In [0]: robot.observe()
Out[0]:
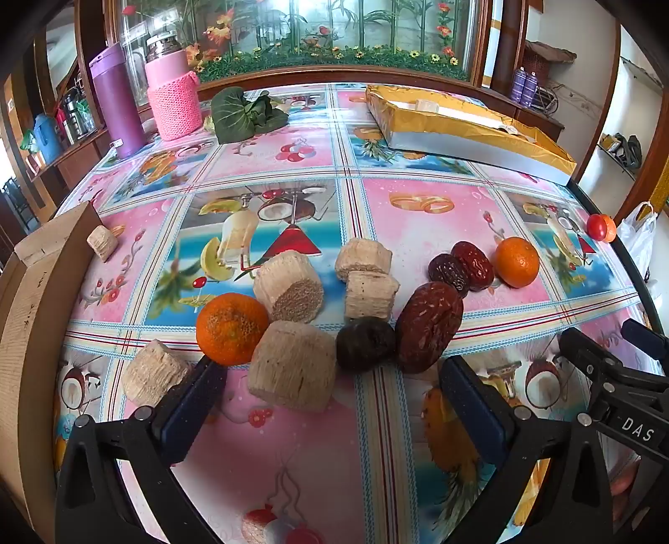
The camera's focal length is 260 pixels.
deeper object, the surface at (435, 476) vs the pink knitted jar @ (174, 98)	pink knitted jar @ (174, 98)
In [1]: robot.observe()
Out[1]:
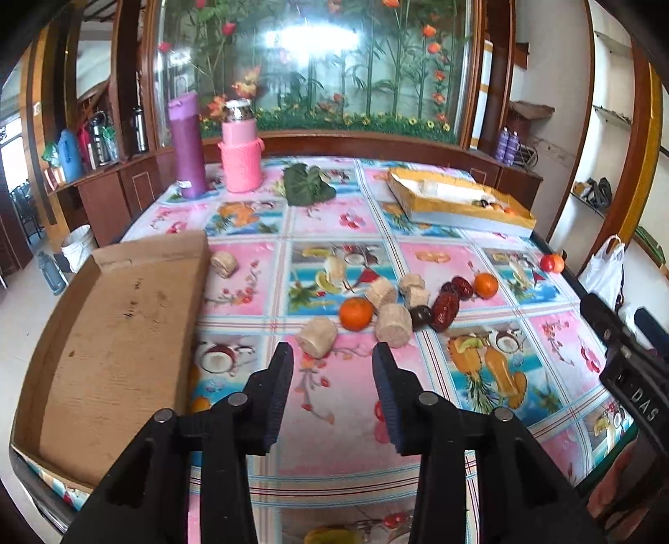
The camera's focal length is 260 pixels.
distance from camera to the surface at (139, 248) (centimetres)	28
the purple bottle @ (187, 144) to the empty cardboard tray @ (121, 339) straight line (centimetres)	39
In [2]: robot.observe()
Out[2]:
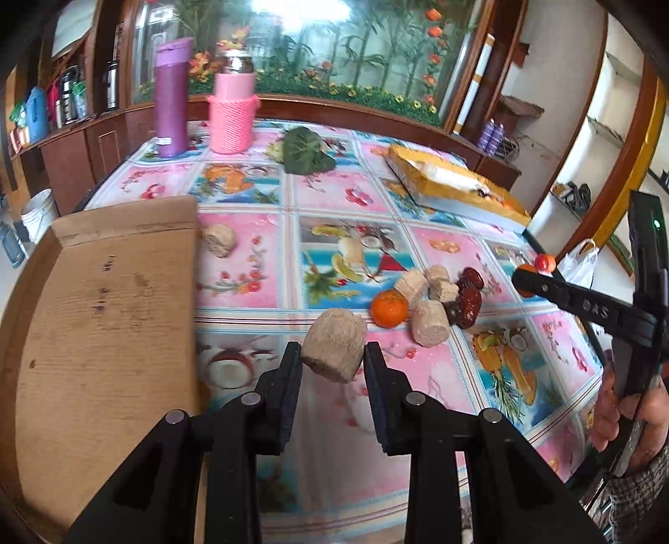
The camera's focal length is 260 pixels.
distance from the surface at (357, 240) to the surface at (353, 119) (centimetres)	113
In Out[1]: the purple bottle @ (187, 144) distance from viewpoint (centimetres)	39
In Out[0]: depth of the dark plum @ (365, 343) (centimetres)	10
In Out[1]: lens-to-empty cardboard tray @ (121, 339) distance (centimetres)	19
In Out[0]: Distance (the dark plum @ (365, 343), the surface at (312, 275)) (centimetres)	4
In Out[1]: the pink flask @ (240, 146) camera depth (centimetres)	40
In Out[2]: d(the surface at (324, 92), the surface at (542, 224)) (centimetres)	140
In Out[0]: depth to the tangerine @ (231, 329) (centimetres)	10
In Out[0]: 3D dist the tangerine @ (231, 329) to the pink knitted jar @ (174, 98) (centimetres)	38
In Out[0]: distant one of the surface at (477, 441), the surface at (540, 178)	surface at (540, 178)
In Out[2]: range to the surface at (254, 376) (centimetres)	16
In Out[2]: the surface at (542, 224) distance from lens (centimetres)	109
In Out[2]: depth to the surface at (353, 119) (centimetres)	110
